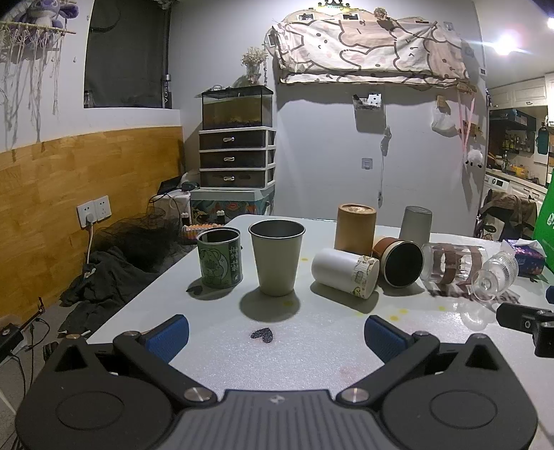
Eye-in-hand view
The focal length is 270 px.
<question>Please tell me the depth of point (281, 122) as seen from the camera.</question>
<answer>Around 125.1 centimeters.</answer>
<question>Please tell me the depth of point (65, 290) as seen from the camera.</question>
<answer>Around 65.4 centimeters.</answer>
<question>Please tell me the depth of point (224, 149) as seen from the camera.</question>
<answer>Around 113.6 centimeters.</answer>
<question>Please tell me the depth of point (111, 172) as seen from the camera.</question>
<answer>Around 91.1 centimeters.</answer>
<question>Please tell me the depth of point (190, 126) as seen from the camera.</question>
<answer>Around 135.8 centimeters.</answer>
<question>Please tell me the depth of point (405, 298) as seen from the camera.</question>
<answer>Around 37.9 centimeters.</answer>
